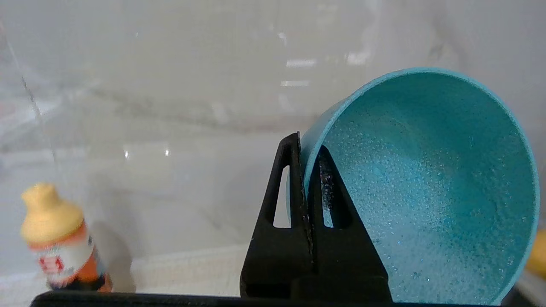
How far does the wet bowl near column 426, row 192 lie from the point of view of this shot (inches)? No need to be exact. 7 in
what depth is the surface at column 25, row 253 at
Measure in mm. 428 mm
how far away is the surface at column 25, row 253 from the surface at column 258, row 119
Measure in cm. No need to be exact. 42 cm
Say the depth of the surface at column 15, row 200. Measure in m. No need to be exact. 0.40 m
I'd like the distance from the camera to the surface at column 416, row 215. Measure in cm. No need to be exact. 17 cm
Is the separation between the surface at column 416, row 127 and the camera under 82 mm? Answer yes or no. No
